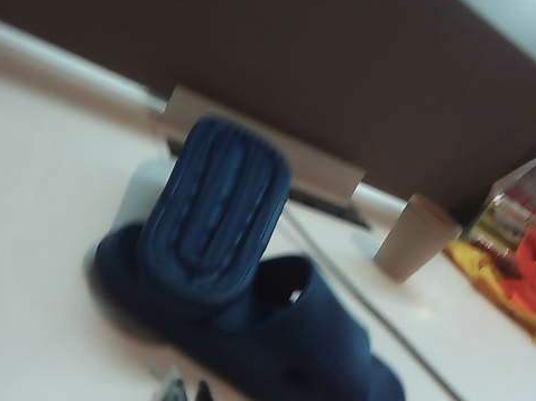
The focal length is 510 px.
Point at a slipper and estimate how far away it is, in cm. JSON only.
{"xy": [266, 324], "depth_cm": 37.3}
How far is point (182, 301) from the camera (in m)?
0.347
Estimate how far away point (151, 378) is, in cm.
34.0
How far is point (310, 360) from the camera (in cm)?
36.8
